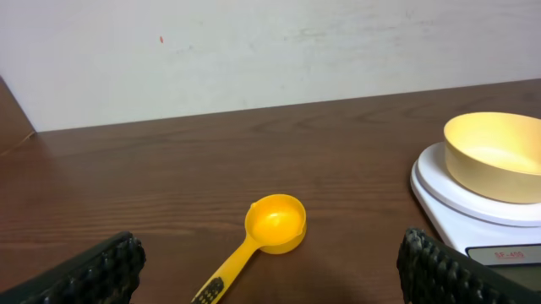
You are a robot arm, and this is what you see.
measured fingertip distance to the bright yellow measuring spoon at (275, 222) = 220 mm
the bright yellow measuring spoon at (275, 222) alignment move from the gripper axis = 4 mm to the right, 136 mm down
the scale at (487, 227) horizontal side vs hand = right
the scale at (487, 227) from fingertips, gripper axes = 199 mm to the right, 101 mm down, 125 mm forward
